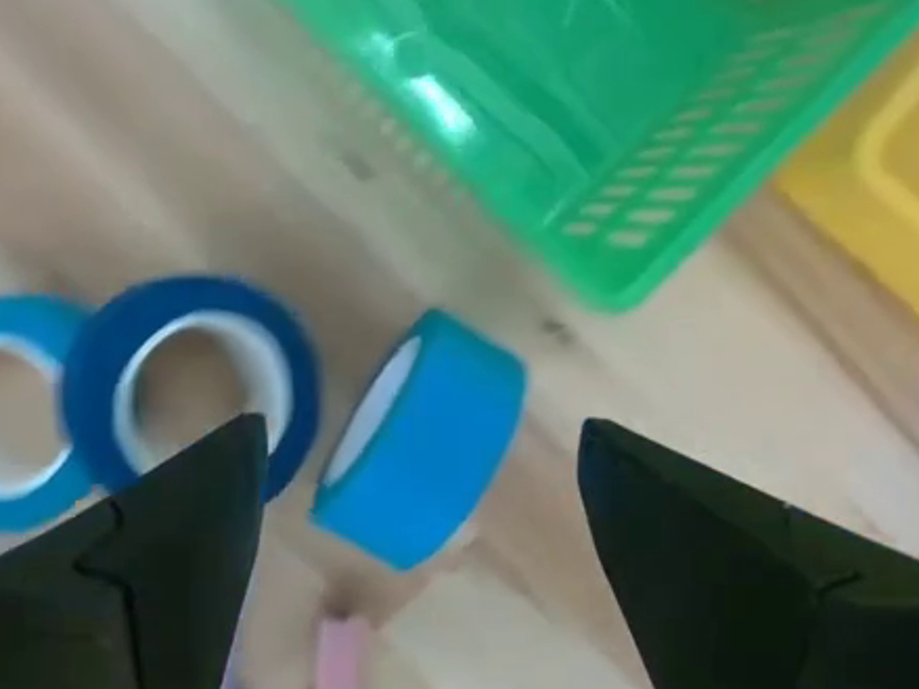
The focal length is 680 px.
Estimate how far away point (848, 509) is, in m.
0.209
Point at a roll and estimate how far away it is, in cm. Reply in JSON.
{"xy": [166, 306], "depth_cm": 16.0}
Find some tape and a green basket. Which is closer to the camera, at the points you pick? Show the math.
Tape: pixel (423, 447), depth ≈ 14.2 cm
Green basket: pixel (608, 76), depth ≈ 19.4 cm
Comparison: 14.2 < 19.4
Closer: tape
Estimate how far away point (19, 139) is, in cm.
19.4
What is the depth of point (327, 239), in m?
0.198
